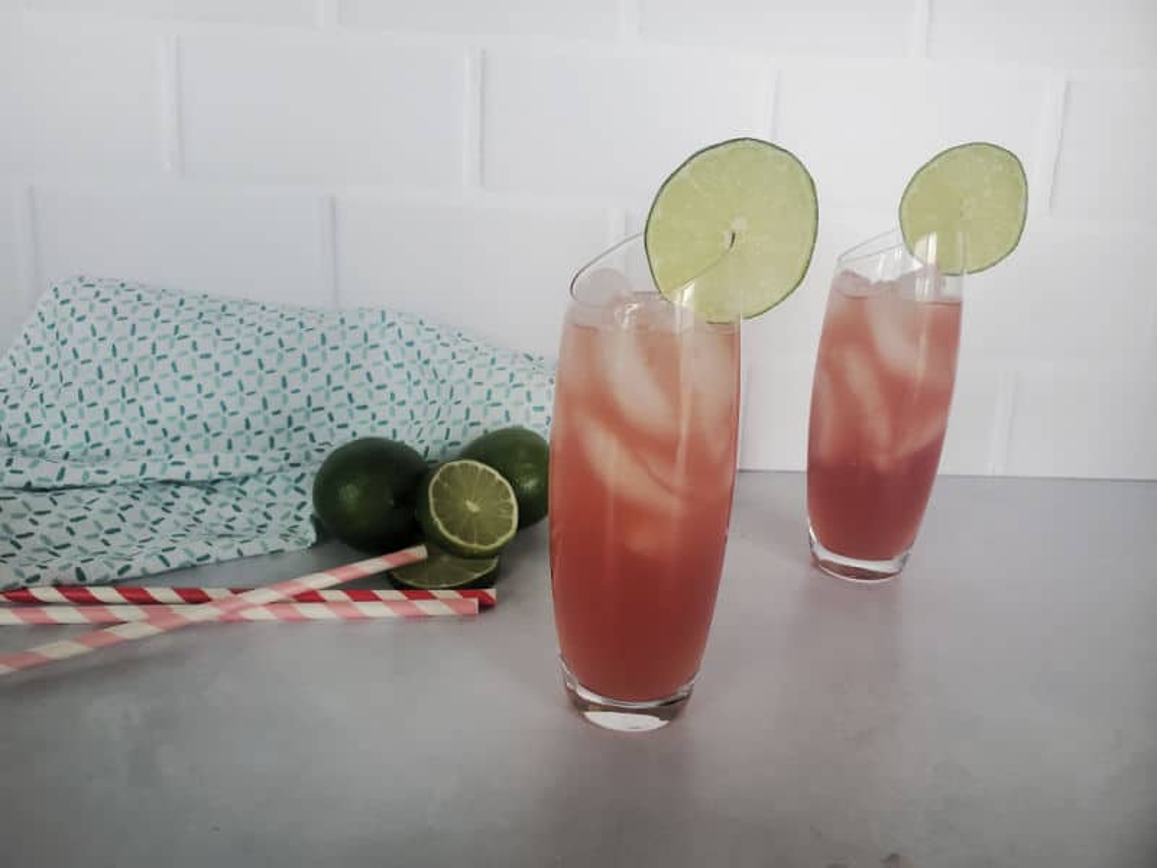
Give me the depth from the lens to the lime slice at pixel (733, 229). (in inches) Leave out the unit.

19.3

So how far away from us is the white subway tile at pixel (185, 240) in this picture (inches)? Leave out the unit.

30.7

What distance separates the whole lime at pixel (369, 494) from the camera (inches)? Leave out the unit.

24.4

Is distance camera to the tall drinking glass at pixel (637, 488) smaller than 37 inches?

Yes

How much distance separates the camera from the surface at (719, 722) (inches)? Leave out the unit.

20.7

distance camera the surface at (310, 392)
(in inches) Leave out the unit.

28.7

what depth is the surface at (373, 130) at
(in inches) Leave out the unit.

30.0

